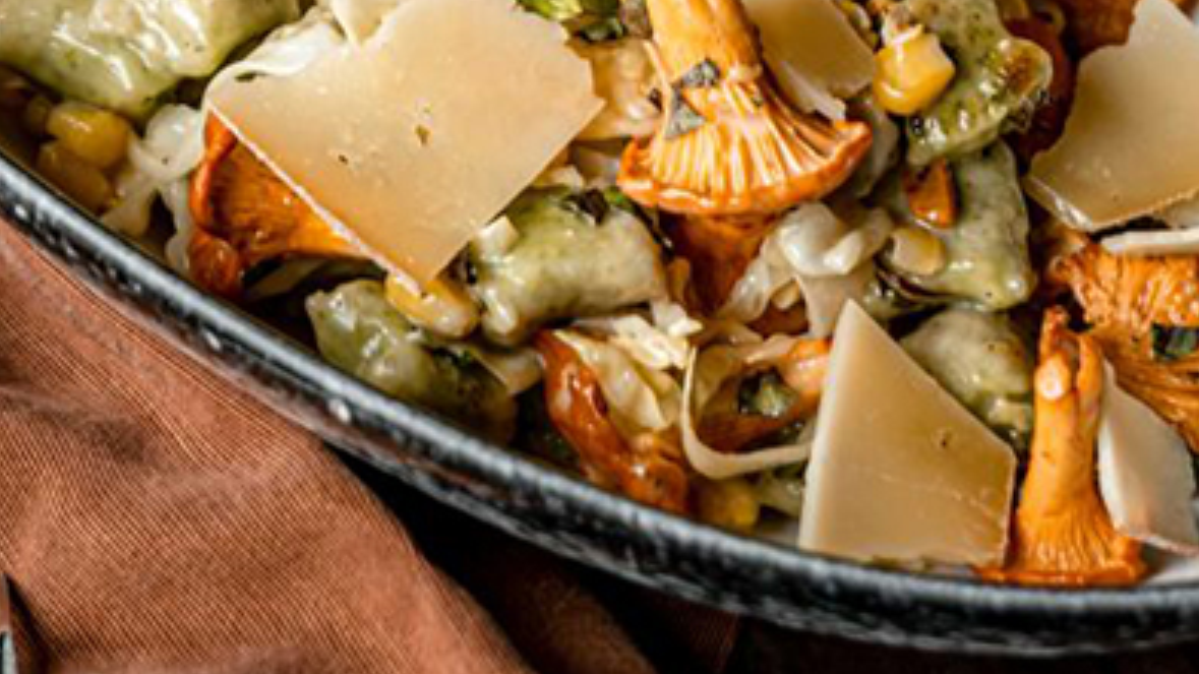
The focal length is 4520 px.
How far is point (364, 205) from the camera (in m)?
0.598
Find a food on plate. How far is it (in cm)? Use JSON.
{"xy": [620, 59], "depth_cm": 62.0}
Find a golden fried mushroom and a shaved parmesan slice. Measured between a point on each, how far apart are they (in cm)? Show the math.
Golden fried mushroom: pixel (1066, 477), depth ~ 58.8 cm
Shaved parmesan slice: pixel (419, 120), depth ~ 59.9 cm
Gap in the image plane ~ 9.6 cm
Depth gap = 59.9 - 58.8 = 1.1 cm
Distance = sqrt(gap in the image plane**2 + depth gap**2) = sqrt(9.6**2 + 1.1**2) = 9.7 cm
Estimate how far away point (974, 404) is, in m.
0.604
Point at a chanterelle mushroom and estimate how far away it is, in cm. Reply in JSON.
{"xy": [721, 105], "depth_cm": 60.1}
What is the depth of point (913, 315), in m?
0.616
